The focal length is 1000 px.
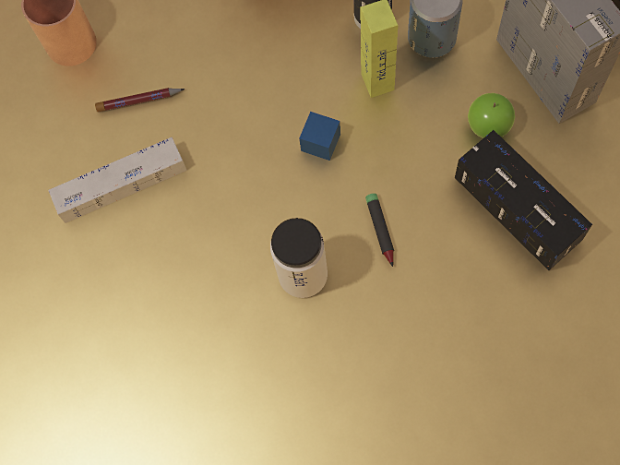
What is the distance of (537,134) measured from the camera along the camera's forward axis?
4.748 feet

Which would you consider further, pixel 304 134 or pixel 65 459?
pixel 304 134

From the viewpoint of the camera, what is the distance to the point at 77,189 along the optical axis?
1.416 m

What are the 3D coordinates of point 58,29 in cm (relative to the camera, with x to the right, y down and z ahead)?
(-35.7, -28.8, 143.0)

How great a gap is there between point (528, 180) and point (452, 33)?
0.832ft

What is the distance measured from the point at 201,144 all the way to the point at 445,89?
0.369 m

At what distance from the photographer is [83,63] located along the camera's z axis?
1.525m

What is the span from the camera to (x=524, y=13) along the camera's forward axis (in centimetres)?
136.5

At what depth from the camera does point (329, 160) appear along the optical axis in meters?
1.451

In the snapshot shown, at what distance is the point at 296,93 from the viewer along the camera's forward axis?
4.886ft

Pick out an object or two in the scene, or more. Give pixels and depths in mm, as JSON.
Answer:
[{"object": "can", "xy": [434, 26], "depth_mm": 1408}, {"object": "marker", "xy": [380, 226], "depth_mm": 1395}, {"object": "cube", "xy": [319, 136], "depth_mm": 1415}, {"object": "jar", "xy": [299, 257], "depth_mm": 1247}]

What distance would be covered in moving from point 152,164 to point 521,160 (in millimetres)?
517

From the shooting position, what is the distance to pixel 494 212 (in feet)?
4.573

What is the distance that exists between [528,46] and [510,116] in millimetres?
104

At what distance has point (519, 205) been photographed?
4.400 ft

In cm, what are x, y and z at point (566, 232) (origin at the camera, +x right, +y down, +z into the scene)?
(34.3, -0.1, 132.5)

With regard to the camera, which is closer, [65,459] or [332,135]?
[65,459]

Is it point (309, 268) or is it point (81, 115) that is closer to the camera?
point (309, 268)
